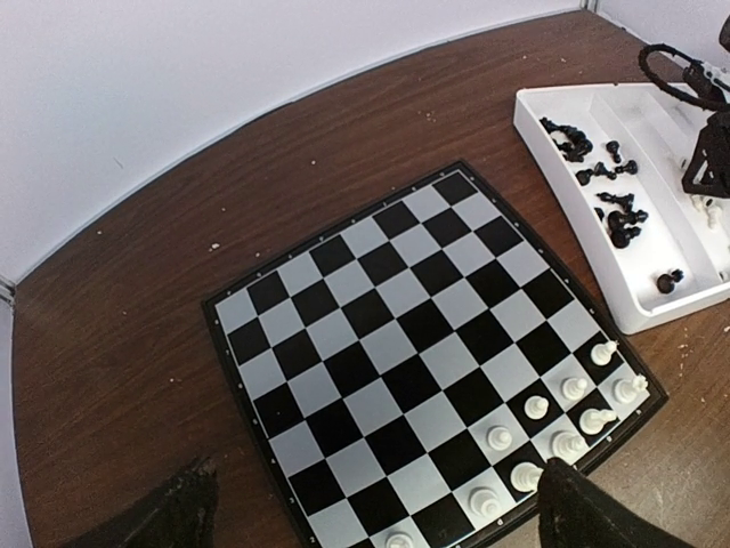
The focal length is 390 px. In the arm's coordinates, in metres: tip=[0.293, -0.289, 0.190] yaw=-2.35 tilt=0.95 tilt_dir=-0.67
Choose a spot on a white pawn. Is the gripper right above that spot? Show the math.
White pawn: at (627, 388)
Spot straight below the gripper: (412, 485)
Offset right in the image ≈ 0.157 m
Offset up in the image ≈ 0.051 m
Image right, in the arm's axes = (cos(yaw), sin(yaw)) = (cos(-2.35), sin(-2.35)) = (-0.703, -0.711)
Image up, in the arm's axes = (-sin(yaw), cos(yaw)) = (0.711, -0.703)
Move = offset right · image right + offset up · image up = 0.157 · (-0.703, -0.711) + 0.051 · (0.711, -0.703) = (-0.074, -0.147) m
Target = tip + move = (0.293, -0.289) + (-0.074, -0.147) = (0.219, -0.436) m
Distance to move = √((-0.074)² + (-0.147)²) = 0.165 m
Lined up (within 0.02 m)? 0.165 ≥ 0.02, so no
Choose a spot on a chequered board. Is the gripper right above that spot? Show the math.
Chequered board: at (396, 337)
Spot straight below the gripper: (412, 485)
Offset right in the image ≈ -0.011 m
Offset up in the image ≈ 0.106 m
Image right, in the arm's axes = (cos(yaw), sin(yaw)) = (cos(-2.35), sin(-2.35)) = (-0.703, -0.711)
Image up, in the arm's axes = (-sin(yaw), cos(yaw)) = (0.711, -0.703)
Move = offset right · image right + offset up · image up = -0.011 · (-0.703, -0.711) + 0.106 · (0.711, -0.703) = (0.083, -0.067) m
Target = tip + move = (0.293, -0.289) + (0.083, -0.067) = (0.376, -0.356) m
Distance to move = √(0.083² + (-0.067)²) = 0.107 m
Lined up (within 0.02 m)? 0.107 ≥ 0.02, so no
